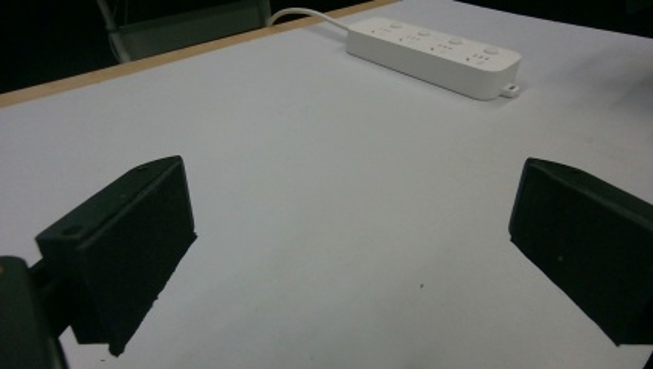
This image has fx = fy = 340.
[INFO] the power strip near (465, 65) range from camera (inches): 13
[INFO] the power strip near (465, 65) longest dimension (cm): 20
